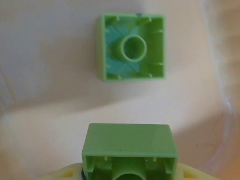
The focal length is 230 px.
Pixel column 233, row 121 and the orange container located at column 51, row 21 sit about 5.0 inches from each other.
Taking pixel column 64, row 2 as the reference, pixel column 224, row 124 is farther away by 1.2 inches.
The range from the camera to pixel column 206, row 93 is 5.7 inches.
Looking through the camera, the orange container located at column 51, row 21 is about 4.6 inches away.
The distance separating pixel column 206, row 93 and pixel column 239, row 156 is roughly 1.8 inches.
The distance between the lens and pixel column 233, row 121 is 5.9 inches.
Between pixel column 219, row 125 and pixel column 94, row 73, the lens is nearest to pixel column 94, row 73.
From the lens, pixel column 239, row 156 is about 5.6 inches away.
